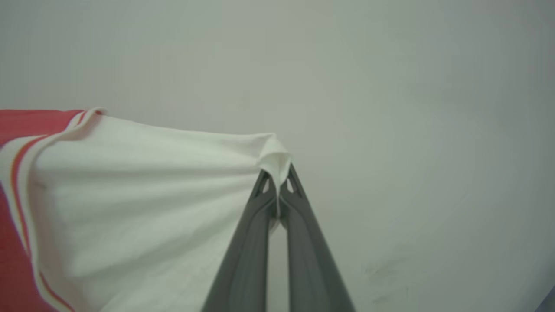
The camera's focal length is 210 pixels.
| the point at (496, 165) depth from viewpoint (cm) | 41 |
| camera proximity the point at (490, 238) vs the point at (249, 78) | point at (249, 78) |
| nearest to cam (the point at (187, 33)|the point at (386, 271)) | point at (187, 33) |
